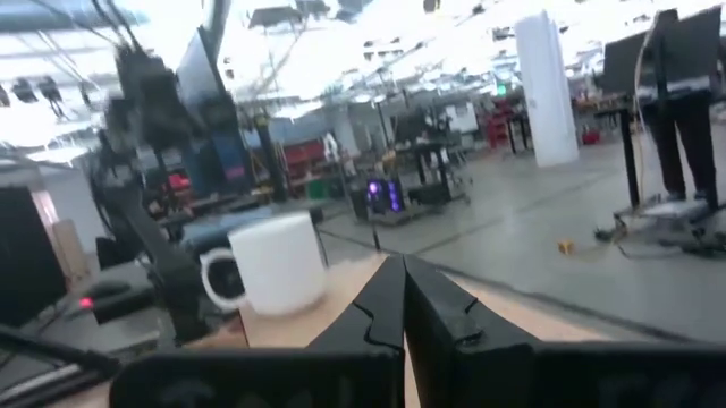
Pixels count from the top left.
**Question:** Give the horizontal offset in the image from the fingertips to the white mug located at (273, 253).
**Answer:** 9.5 cm to the left

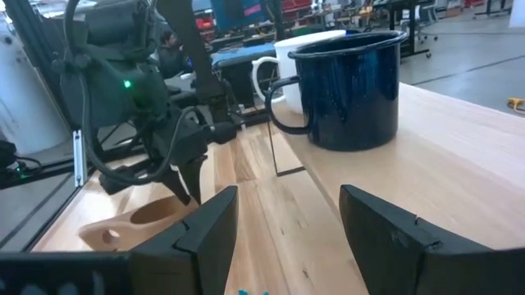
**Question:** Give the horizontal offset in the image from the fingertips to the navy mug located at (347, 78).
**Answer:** 5.5 cm to the right

